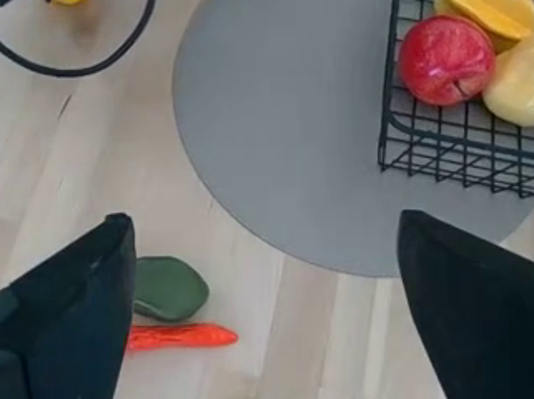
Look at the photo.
To pan the camera from the red toy apple toward the yellow pear-shaped fruit at <528, 95>, which way should it not turn, left or right?
Answer:
Left.
Sliding the red toy apple straight sideways in the image until it meets the yellow pear-shaped fruit at <528, 95>, which direction would it travel: right or left?
Answer:
Right.
